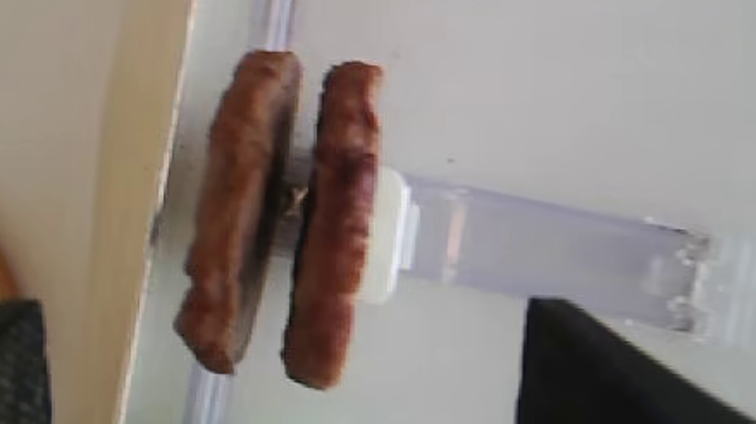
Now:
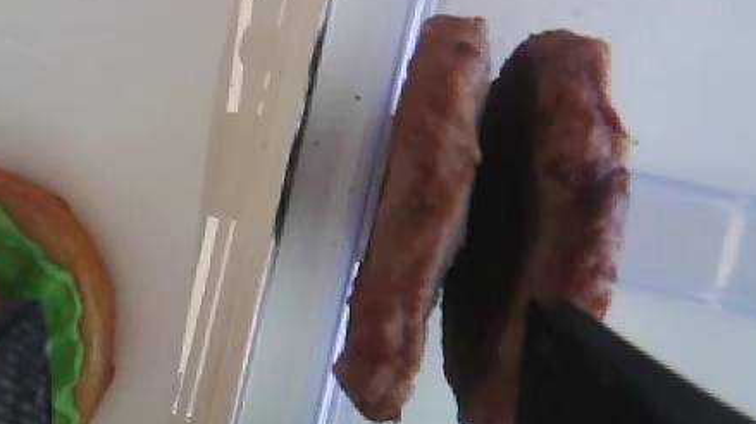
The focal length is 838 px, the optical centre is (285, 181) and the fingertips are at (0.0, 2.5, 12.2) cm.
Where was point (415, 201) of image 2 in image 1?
[222, 183]
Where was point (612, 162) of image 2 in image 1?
[364, 149]
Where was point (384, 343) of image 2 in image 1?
[207, 297]
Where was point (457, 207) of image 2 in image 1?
[251, 186]
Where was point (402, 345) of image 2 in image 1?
[221, 299]
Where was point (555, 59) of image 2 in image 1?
[337, 79]
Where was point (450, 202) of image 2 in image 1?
[245, 182]
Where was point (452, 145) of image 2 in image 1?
[247, 140]
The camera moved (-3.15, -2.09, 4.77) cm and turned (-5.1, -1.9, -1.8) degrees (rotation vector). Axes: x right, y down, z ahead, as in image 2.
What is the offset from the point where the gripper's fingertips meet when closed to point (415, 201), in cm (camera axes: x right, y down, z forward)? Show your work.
Match in image 1: (222, 183)
Lens distortion: small
Corrected for the turn = (222, 183) rotated by (5.1, 1.9, 1.8) degrees = (251, 107)
Shift in x = 251 − 415 = -164 px
Pixels from centre = 251 − 285 = -34 px
Depth = (focal length × move right − pixels from centre × move ahead) / shift = (838 × (-3.15) − (-34) × 4.77) / (-164) = (-2639.7 − (-162.18)) / (-164) = -2477.52 / (-164) = 15.1 cm
Right of the camera = (x − centre x) × depth / focal length = (415 − 285) × 15.1 / 838 = 2.3 cm
Down from the camera = (y − centre y) × depth / focal length = (201 − 181) × 15.1 / 838 = 0.4 cm
Offset = (right, down, depth) − fingertips = (2.3, 0.4, 15.1) − (0.0, 2.5, 12.2) = (2.3, -2.1, 2.9) cm
Would closing now pinch that exact spot? no
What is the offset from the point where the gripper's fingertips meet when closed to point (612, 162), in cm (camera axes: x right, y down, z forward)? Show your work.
Match in image 1: (364, 149)
Lens distortion: small
Corrected for the turn = (364, 149) rotated by (5.1, 1.9, 1.8) degrees = (395, 77)
Shift in x = 395 − 612 = -217 px
Pixels from centre = 395 − 285 = 110 px
Depth = (focal length × move right − pixels from centre × move ahead) / shift = (838 × (-3.15) − 110 × 4.77) / (-217) = (-2639.7 − 524.7) / (-217) = -3164.4 / (-217) = 14.6 cm
Right of the camera = (x − centre x) × depth / focal length = (612 − 285) × 14.6 / 838 = 5.7 cm
Down from the camera = (y − centre y) × depth / focal length = (162 − 181) × 14.6 / 838 = -0.3 cm
Offset = (right, down, depth) − fingertips = (5.7, -0.3, 14.6) − (0.0, 2.5, 12.2) = (5.7, -2.8, 2.4) cm
Would closing now pinch that exact spot? no
